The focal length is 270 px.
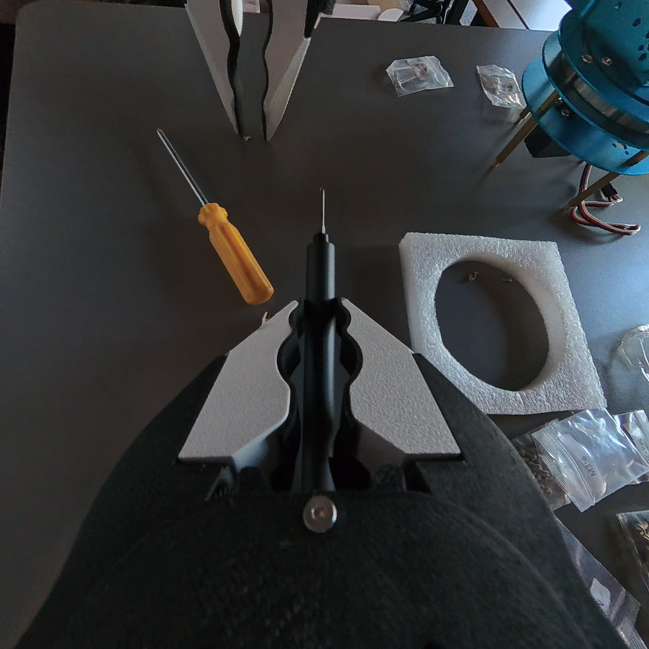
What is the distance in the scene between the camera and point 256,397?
7.9cm

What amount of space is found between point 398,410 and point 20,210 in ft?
0.775

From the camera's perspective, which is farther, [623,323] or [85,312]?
[623,323]

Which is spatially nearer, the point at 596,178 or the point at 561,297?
the point at 561,297

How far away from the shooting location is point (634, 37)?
0.160m

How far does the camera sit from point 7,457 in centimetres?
12.5

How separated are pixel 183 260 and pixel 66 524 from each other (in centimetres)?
13.9

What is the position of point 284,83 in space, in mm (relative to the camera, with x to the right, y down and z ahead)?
(-26, -153, 173)

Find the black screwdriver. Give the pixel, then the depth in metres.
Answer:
[318,277], 0.146 metres

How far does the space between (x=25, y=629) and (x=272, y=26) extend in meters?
0.306

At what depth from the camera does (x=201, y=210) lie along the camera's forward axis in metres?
0.165

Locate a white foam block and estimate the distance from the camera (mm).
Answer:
(491, 253), 191 mm

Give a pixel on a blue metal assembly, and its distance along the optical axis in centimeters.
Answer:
(597, 116), 16.9 centimeters

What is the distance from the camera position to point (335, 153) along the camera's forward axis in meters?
0.213

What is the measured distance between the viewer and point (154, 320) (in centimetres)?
15.4

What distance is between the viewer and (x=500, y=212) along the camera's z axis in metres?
0.221

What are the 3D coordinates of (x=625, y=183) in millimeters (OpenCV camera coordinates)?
(284, -133, 257)

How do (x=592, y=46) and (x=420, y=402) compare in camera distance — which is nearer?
(x=420, y=402)

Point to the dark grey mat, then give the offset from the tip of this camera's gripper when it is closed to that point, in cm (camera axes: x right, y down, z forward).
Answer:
[88,316], offset (-12.8, 0.9, -0.4)

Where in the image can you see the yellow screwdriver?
(234, 256)

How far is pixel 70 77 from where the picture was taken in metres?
0.195

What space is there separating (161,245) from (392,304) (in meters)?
0.151
